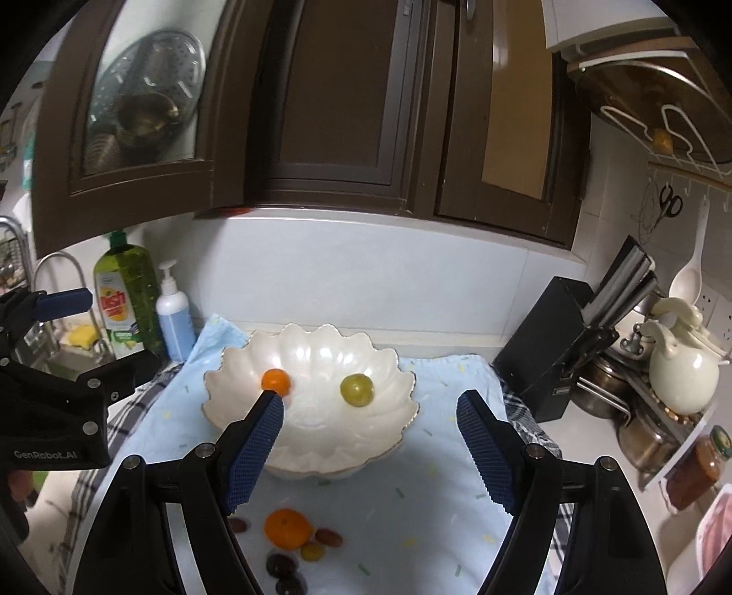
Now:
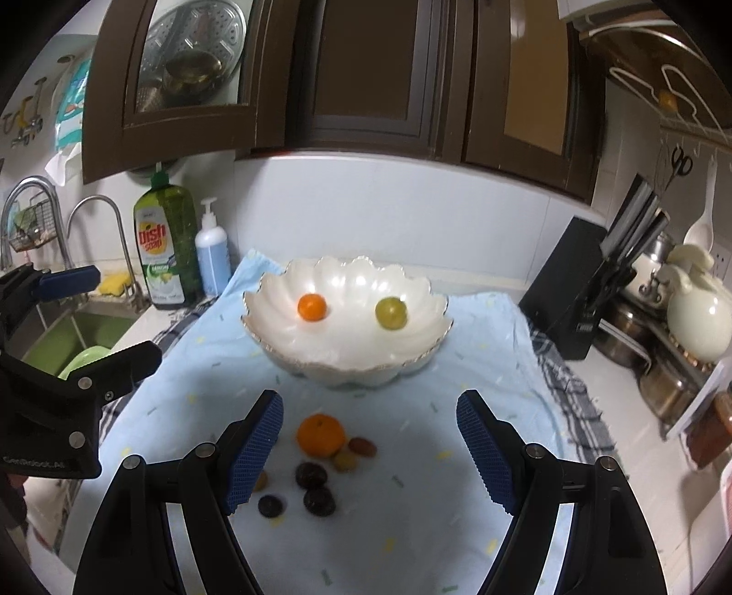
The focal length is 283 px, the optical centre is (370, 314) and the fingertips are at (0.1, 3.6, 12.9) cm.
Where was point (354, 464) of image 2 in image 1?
[322, 553]
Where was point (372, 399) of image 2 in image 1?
[337, 488]
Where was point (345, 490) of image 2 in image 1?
[315, 577]
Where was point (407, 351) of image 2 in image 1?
[373, 433]
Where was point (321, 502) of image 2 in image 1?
[293, 591]
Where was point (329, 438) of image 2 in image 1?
[294, 535]
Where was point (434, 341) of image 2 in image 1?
[400, 429]
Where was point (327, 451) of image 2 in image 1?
[295, 544]
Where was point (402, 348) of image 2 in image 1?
[368, 430]
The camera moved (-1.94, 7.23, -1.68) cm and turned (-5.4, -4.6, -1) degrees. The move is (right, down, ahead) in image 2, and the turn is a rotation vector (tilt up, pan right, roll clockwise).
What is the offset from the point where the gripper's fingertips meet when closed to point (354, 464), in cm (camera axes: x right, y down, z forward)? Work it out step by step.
Match in image 1: (322, 553)
Lens distortion: too large to triangulate
Depth: about 23.5 cm
Right of the camera: about -1.4 cm
Down from the camera: about 13.9 cm
Offset = (right, down, depth) - fingertips = (-1.4, 13.9, 23.5) - (0.1, 3.6, 12.9) = (-1.5, 10.3, 10.6) cm
Between the fingers? no
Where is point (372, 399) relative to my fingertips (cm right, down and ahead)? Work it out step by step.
Match in image 1: (337, 488)
Lens distortion: too large to triangulate
Depth: about 31.8 cm
Right of the camera: about 0.2 cm
Down from the camera: about 9.8 cm
Offset = (right, down, depth) - fingertips = (0.2, 9.8, 31.8) - (0.1, 3.6, 12.9) = (0.1, 6.2, 18.9) cm
Between the fingers? no
